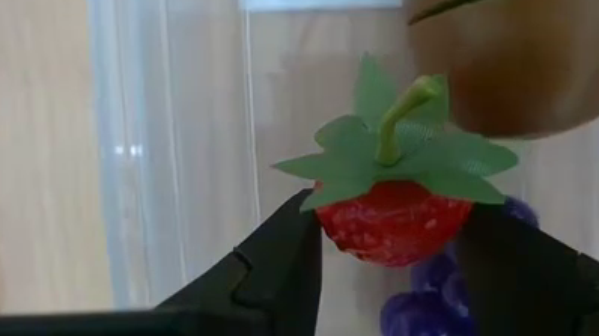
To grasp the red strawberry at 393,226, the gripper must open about 2 cm.
